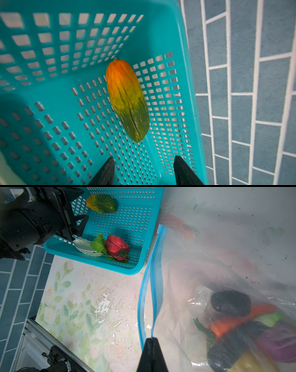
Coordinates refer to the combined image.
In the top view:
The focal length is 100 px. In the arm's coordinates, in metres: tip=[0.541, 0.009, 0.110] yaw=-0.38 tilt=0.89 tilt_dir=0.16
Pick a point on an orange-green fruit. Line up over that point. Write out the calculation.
Orange-green fruit: at (128, 101)
Spot straight below the gripper: (98, 134)
Error right in the picture ~ 0.025 m
Error up in the picture ~ 0.048 m
Picture right, in the arm's axes = (cos(yaw), sin(yaw)) = (cos(-0.38), sin(-0.38)) = (0.929, -0.371)
Picture up, in the arm's axes = (-sin(yaw), cos(yaw)) = (0.371, 0.929)
Move = error right * picture right + error up * picture up = 0.025 * (0.929, -0.371) + 0.048 * (0.371, 0.929) = (0.041, 0.035) m
Goal = tip + move = (0.541, 0.009) + (0.041, 0.035) = (0.582, 0.044) m
Length of the move = sqrt(0.041**2 + 0.035**2) = 0.054 m
Already lined up (within 0.02 m)? 0.054 >= 0.02, so no
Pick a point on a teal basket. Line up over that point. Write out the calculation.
Teal basket: at (160, 32)
Spot straight below the gripper: (98, 134)
Error right in the picture ~ 0.040 m
Error up in the picture ~ 0.126 m
Picture right, in the arm's axes = (cos(yaw), sin(yaw)) = (cos(-0.38), sin(-0.38)) = (0.929, -0.371)
Picture up, in the arm's axes = (-sin(yaw), cos(yaw)) = (0.371, 0.929)
Move = error right * picture right + error up * picture up = 0.040 * (0.929, -0.371) + 0.126 * (0.371, 0.929) = (0.084, 0.102) m
Goal = tip + move = (0.541, 0.009) + (0.084, 0.102) = (0.625, 0.111) m
Length of the move = sqrt(0.084**2 + 0.102**2) = 0.132 m
Already lined up (within 0.02 m)? 0.132 >= 0.02, so no
